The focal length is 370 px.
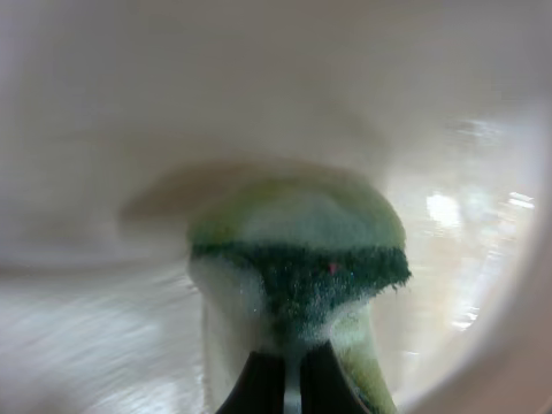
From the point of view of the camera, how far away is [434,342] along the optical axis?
0.123m

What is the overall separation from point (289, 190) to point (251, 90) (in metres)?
0.025

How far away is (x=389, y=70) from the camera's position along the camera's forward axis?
0.088m

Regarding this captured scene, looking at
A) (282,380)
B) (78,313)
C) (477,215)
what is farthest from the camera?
(477,215)

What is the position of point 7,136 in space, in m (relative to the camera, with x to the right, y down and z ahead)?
(-0.052, -0.014, 0.075)

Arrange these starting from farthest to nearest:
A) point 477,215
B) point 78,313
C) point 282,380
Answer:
point 477,215, point 78,313, point 282,380

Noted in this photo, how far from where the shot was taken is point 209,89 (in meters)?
0.079

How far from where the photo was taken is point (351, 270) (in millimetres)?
89

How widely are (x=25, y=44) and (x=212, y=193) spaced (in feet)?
0.145

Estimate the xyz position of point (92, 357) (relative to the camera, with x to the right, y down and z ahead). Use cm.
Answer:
(-4.5, 3.7, 9.3)

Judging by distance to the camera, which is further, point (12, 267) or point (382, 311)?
point (382, 311)

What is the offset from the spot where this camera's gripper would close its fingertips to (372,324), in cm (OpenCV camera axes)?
(2.4, 0.1, 1.3)

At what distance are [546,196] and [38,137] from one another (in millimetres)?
141

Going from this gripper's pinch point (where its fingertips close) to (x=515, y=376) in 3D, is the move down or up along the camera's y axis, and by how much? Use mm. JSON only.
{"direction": "down", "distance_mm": 35}

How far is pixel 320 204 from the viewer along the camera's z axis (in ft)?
0.298

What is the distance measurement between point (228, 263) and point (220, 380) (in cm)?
3.6

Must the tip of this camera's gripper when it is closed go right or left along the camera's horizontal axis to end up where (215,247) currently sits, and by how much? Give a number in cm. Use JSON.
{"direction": "left", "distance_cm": 1.8}

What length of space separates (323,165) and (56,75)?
0.058 metres

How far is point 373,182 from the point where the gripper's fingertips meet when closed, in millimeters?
45

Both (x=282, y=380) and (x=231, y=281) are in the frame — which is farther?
(x=231, y=281)

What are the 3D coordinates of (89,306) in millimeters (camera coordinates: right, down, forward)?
(-43, 23, 89)

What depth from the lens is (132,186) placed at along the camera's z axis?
0.081 meters

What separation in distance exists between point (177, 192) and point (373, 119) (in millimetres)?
49

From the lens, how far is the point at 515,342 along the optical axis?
13.7cm

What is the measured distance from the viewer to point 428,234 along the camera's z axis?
107 mm

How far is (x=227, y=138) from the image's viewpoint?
0.272 ft
